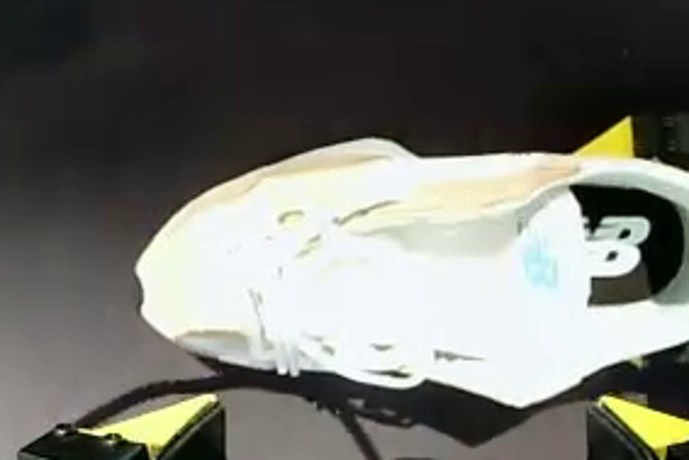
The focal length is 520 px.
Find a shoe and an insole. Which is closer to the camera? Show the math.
Shoe: at (497, 278), depth: about 18.6 cm
Insole: at (634, 225), depth: about 23.1 cm
Compare the depths: 18.6 < 23.1
Closer to the camera: shoe
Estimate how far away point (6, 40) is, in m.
0.264
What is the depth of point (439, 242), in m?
0.184
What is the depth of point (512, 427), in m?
0.285
